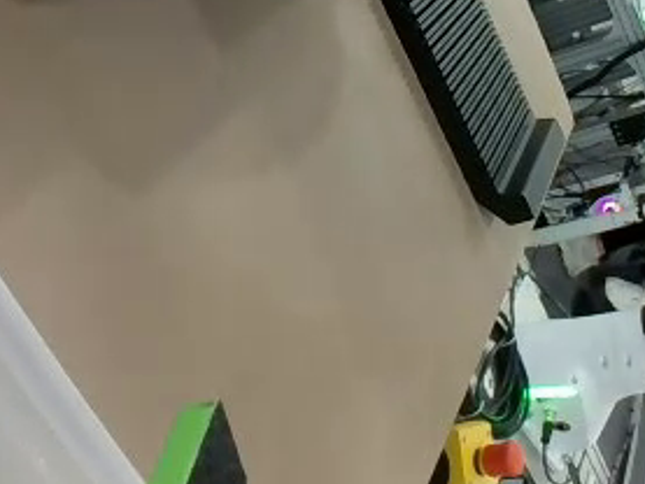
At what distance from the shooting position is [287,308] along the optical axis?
1.768 ft

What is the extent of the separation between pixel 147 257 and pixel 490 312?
16.07 inches

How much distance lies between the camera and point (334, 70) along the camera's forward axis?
640 millimetres

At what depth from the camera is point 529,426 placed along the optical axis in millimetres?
1025

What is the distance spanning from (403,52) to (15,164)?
0.437 meters

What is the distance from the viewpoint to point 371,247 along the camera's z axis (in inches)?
24.96

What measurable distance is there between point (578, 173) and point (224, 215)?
2851mm

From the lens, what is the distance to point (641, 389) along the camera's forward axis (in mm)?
1015

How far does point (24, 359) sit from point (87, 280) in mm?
152

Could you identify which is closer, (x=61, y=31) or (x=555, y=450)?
(x=61, y=31)

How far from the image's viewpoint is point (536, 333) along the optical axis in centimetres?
107.4

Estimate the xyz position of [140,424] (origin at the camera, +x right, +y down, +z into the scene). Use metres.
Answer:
(-0.094, 0.095, 0.423)

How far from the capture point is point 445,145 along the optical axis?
0.772m

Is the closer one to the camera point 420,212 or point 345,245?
point 345,245

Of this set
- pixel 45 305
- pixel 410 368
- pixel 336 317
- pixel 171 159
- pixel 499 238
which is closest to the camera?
pixel 45 305

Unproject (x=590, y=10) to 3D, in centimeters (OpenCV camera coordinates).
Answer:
(90.2, -77.5, 267.2)

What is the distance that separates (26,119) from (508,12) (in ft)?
2.358

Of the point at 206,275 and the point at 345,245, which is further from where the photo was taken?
the point at 345,245

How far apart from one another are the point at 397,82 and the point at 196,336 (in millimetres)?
341

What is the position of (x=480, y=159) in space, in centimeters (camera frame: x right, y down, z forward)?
(14.8, -7.6, 77.6)

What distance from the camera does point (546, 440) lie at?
104.1 centimetres

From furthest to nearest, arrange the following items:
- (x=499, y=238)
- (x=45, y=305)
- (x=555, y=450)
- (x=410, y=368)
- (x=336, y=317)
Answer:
(x=555, y=450), (x=499, y=238), (x=410, y=368), (x=336, y=317), (x=45, y=305)

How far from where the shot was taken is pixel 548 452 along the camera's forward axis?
1056 millimetres
